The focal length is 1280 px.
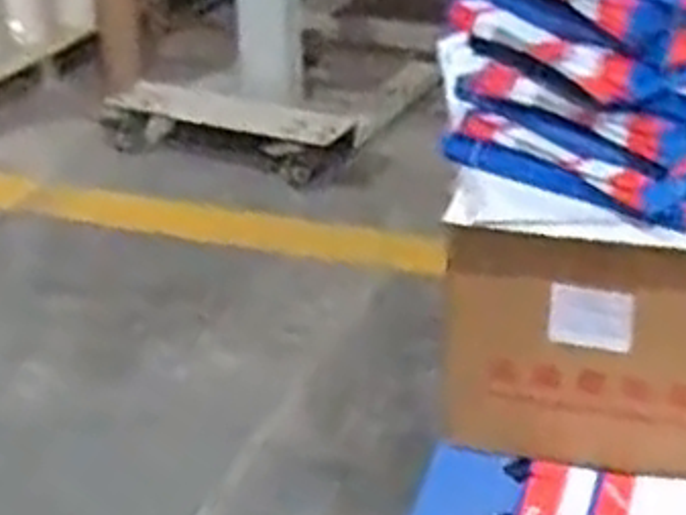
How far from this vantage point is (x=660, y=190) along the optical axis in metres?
1.417

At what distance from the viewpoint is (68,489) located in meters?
2.344

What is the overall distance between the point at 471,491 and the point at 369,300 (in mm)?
834

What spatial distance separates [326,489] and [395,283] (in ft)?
2.277

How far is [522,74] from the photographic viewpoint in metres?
1.530

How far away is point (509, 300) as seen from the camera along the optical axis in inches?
64.47

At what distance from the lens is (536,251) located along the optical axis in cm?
158.8

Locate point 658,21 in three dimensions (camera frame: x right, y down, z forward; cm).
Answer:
(32.4, -24.3, 129.3)

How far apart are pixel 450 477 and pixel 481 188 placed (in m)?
0.407

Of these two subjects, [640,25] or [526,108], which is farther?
[526,108]

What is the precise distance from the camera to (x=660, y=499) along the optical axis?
161.4cm

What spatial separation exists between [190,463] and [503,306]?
0.950 m

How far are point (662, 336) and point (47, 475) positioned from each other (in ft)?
3.996

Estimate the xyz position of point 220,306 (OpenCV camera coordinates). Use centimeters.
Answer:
(-22.4, 9.1, 241.5)

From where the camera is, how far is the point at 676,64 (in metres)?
1.342

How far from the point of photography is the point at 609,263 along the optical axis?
5.124ft

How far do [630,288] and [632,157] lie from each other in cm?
20.9

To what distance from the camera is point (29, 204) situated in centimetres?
277.6

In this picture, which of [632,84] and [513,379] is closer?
[632,84]

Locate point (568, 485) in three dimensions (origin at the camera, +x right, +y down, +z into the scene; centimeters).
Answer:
(29.6, 30.0, 165.2)

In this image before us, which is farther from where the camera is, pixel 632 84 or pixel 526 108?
pixel 526 108
